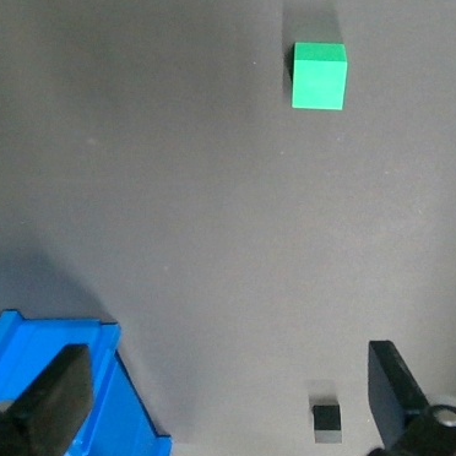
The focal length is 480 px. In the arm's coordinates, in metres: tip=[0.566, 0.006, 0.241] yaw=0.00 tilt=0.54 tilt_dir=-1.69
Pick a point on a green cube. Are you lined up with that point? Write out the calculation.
Green cube: pixel (319, 63)
Where the gripper would land: (267, 86)
Error right in the picture ≈ 0.037 m
Error up in the picture ≈ 0.030 m
Picture right, in the arm's axes = (cos(yaw), sin(yaw)) = (cos(0.00), sin(0.00)) = (1.000, 0.000)
Picture up, in the arm's axes = (-sin(yaw), cos(yaw)) = (0.000, 1.000)
Move = error right × picture right + error up × picture up = 0.037 × (1.000, 0.000) + 0.030 × (0.000, 1.000) = (0.037, 0.030) m
Target = tip + move = (0.566, 0.006) + (0.037, 0.030) = (0.603, 0.036) m
Length of the move = √(0.037² + 0.030²) = 0.048 m
Lined up (within 0.02 m)? 0.048 ≥ 0.02, so no
